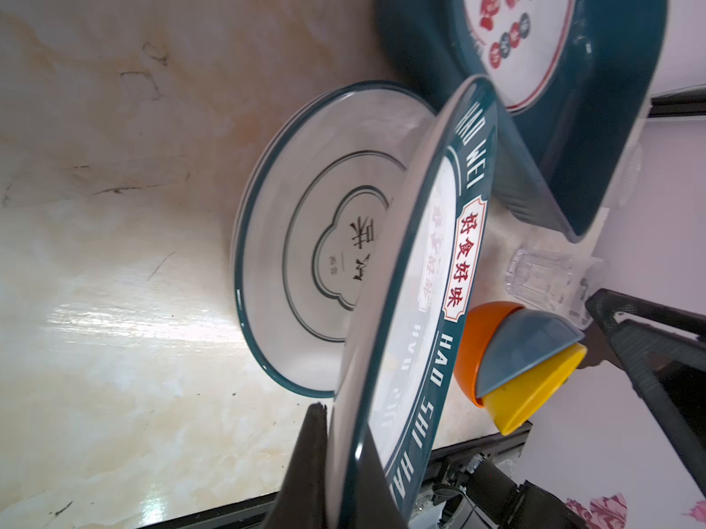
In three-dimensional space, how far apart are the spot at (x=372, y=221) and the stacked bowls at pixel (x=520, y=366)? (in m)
The distance is about 0.180 m.
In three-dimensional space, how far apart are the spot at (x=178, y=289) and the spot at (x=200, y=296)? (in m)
The distance is about 0.012 m.
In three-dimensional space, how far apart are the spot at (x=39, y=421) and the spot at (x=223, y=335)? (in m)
The distance is about 0.088 m.
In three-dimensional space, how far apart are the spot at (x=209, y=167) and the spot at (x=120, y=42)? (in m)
The distance is about 0.057 m.
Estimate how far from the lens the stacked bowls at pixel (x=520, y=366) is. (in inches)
Around 10.8 in.
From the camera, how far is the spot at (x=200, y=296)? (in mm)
Roughly 163 mm from the viewpoint.
